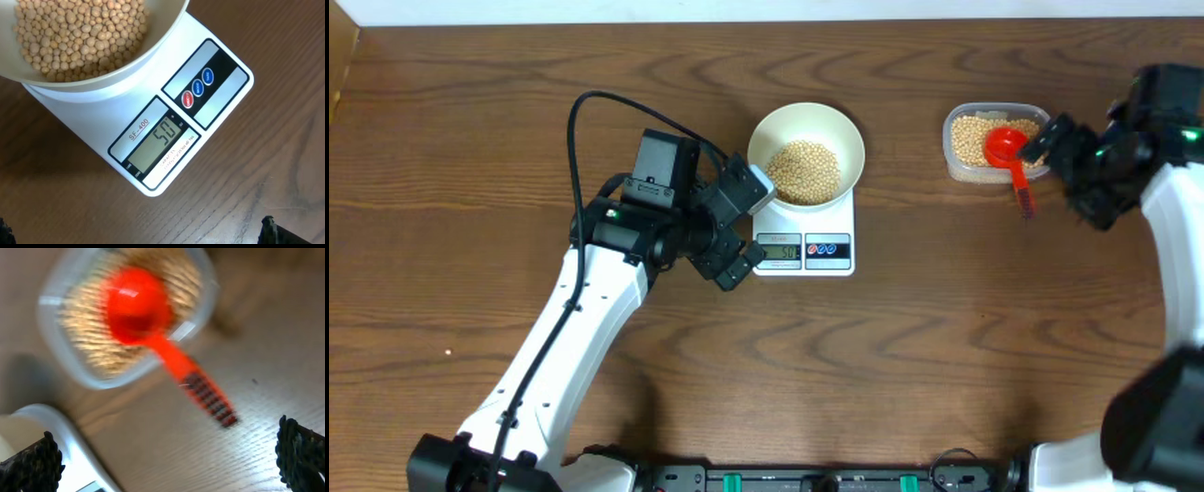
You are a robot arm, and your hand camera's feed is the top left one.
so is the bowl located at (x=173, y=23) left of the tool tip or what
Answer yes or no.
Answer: no
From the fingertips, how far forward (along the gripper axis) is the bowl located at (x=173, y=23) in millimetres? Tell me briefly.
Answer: 106 mm along the approach axis.
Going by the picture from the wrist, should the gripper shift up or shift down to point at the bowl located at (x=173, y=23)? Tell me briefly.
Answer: Go up.
